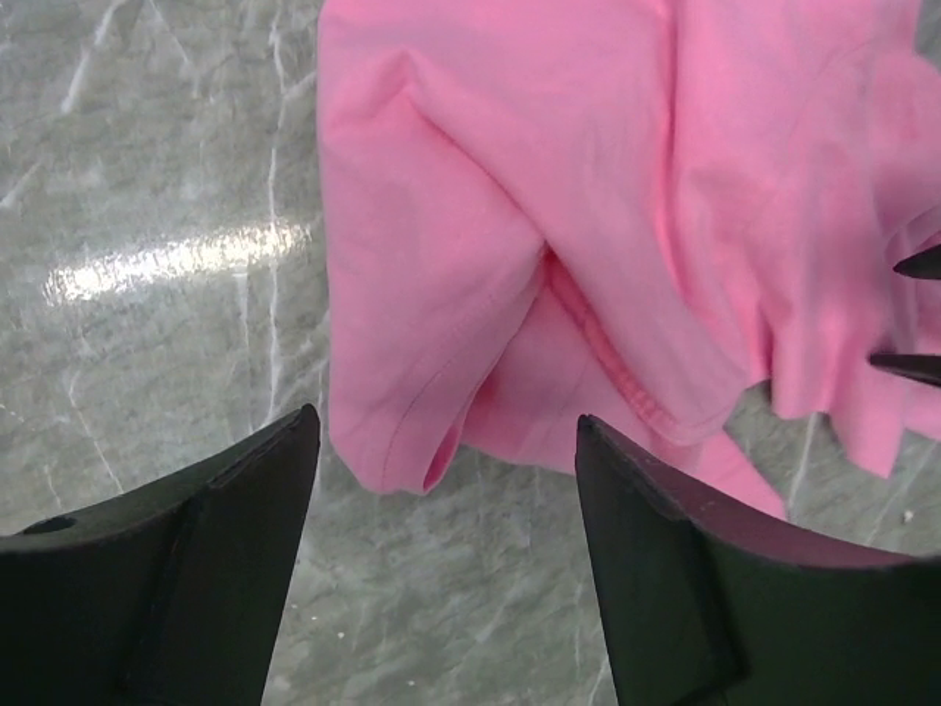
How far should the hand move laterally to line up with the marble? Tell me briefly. For the marble: 12.1 centimeters to the left.
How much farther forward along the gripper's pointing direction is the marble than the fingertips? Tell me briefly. Approx. 8.4 centimeters.
